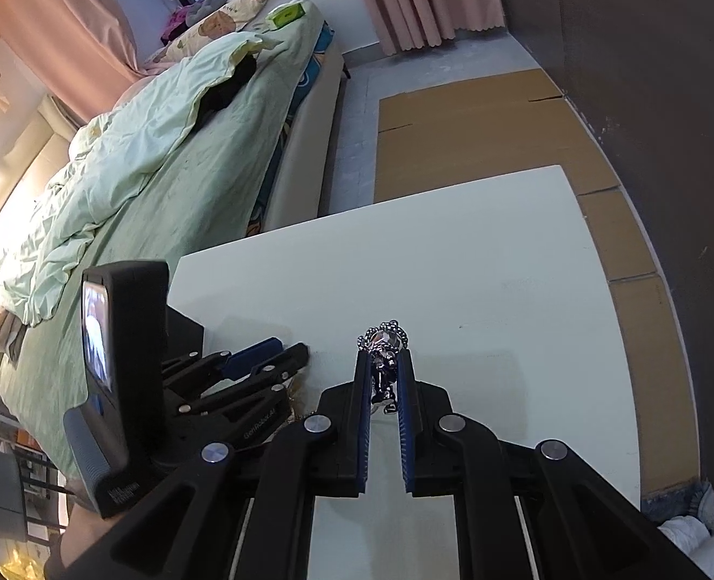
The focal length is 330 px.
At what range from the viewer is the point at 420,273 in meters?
0.248

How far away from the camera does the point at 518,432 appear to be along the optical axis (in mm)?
168

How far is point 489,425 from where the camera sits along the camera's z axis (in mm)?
178

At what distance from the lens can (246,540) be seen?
0.042 meters

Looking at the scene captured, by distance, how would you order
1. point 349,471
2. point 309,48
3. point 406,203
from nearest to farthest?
1. point 349,471
2. point 406,203
3. point 309,48

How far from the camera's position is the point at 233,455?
0.066 meters

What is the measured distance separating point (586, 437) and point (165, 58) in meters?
2.236

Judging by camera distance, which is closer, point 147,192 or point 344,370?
point 344,370

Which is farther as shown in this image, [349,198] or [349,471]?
[349,198]

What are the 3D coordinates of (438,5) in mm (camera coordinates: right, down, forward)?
(332, -1244, 1026)

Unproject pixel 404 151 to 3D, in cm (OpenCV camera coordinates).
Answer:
(14.7, -44.7, 99.9)

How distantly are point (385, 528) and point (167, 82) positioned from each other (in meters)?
1.420

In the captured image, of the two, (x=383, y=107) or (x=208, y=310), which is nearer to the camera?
(x=208, y=310)

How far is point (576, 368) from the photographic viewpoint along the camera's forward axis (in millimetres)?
166

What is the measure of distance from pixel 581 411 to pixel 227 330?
30.0cm

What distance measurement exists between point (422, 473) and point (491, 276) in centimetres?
18.3

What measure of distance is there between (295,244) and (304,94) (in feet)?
2.587

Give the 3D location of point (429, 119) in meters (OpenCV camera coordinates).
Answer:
(0.245, -0.593, 1.028)

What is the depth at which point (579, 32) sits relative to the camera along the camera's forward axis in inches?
21.01

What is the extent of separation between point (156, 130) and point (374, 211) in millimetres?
677

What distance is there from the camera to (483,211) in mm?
246

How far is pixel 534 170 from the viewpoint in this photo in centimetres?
24.1

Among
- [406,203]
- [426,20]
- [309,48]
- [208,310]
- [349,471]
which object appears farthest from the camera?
[426,20]
